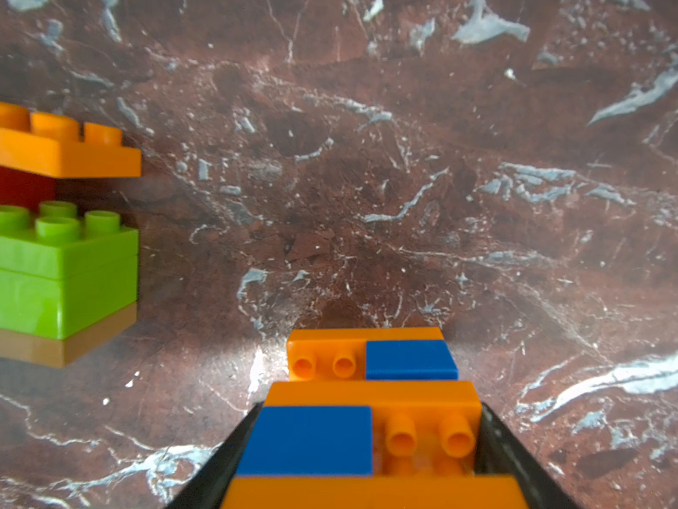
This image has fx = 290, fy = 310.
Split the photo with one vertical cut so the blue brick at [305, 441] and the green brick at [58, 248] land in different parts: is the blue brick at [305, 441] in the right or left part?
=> right
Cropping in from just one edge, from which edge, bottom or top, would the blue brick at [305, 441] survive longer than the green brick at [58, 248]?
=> top
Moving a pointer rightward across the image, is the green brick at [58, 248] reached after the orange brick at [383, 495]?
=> no
